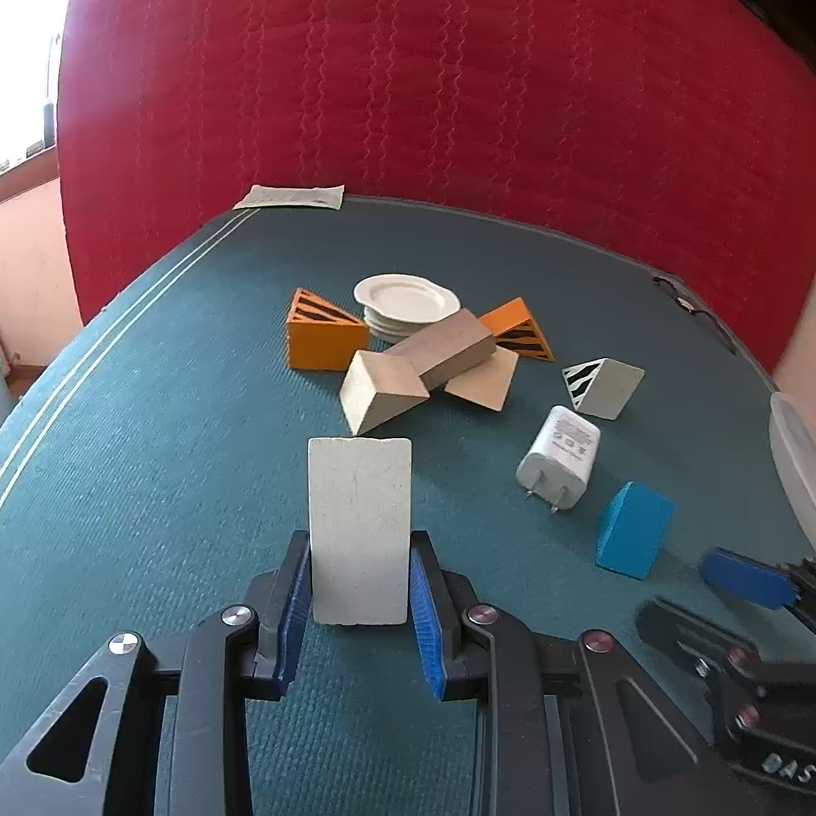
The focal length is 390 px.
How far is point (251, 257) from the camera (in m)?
0.318
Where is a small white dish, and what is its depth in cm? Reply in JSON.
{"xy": [408, 299], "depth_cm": 23.3}
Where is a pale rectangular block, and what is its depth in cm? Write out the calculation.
Pixel: (359, 480)
Edges: (309, 530), (410, 531)
Size in the image = sqrt((410 - 309)**2 + (531 - 530)**2) = 101 px
Actual size ~ 2.9 cm
Distance from the camera = focal length * actual size / size in the image = 390 * 2.9 / 101 = 11.2 cm
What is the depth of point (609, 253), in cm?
48.8
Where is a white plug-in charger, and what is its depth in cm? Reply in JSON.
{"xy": [555, 471], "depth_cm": 14.9}
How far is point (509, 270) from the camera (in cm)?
34.7
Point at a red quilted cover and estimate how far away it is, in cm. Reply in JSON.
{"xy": [575, 151], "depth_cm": 41.1}
